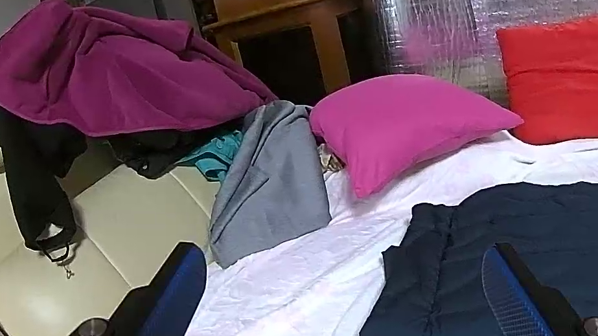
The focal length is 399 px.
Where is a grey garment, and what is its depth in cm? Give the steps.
Pixel: (271, 182)
Endpoints: (217, 191), (322, 170)
Apparent size = √((322 − 217)² + (191 − 170)²) = 107 px
Real size ≈ 23.3 cm
Depth = focal length × real size / apparent size = 399 × 23.3 / 107 = 86.9 cm
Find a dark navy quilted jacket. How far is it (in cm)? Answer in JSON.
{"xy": [556, 266], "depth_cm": 43.9}
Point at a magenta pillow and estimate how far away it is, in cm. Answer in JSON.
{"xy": [401, 124], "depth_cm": 79.0}
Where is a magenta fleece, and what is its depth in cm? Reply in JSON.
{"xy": [109, 72], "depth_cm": 65.2}
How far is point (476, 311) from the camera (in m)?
0.42
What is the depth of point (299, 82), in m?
1.19
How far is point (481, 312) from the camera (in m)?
0.42
